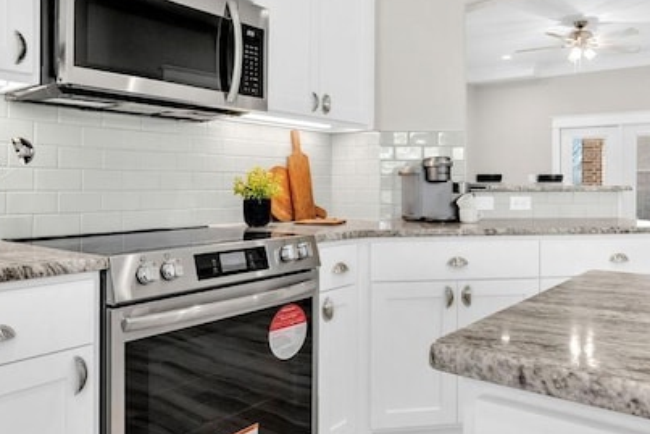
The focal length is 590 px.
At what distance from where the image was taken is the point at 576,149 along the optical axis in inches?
327

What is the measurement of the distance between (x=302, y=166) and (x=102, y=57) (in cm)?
125

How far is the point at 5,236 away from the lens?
1.93 m

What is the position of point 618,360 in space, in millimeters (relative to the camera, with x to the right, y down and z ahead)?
(337, 165, 653)

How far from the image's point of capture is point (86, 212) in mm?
2146

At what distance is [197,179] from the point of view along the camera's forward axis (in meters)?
2.52

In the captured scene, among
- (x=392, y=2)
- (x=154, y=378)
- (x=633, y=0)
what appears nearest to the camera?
(x=154, y=378)

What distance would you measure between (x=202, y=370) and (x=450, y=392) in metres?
1.24

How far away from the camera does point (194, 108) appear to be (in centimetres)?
226

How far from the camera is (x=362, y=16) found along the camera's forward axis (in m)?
2.90

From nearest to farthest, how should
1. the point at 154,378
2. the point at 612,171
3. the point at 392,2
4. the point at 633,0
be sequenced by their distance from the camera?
the point at 154,378 < the point at 392,2 < the point at 633,0 < the point at 612,171

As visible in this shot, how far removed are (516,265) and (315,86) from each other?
3.91 feet

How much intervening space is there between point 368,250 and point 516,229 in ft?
2.18

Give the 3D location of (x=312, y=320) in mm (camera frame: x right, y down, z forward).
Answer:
(-43, 367, 2099)

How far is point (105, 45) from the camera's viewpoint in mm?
1810

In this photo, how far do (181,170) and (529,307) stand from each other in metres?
1.81

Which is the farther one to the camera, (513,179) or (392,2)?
(513,179)

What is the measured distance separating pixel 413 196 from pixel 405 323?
763 millimetres

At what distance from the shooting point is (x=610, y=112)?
7.89m

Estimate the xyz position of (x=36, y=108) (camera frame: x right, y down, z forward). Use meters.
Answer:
(-0.94, -0.35, 2.01)

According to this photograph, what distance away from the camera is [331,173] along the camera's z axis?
10.5ft

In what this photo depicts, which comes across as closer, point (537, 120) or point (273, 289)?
point (273, 289)

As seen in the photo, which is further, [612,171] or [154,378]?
[612,171]
